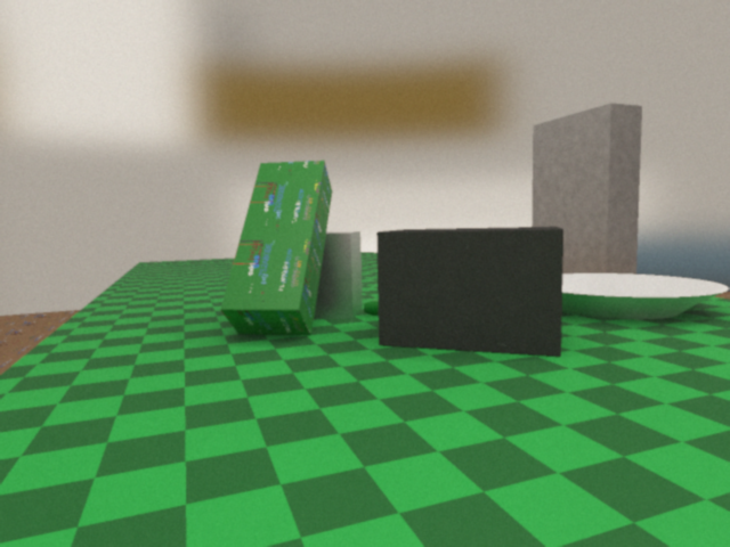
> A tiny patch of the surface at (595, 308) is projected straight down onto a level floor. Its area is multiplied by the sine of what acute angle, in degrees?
53
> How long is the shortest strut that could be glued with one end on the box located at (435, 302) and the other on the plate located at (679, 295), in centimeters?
3.5
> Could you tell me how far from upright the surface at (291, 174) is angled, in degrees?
40
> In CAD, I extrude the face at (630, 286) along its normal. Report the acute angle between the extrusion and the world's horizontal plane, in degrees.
58
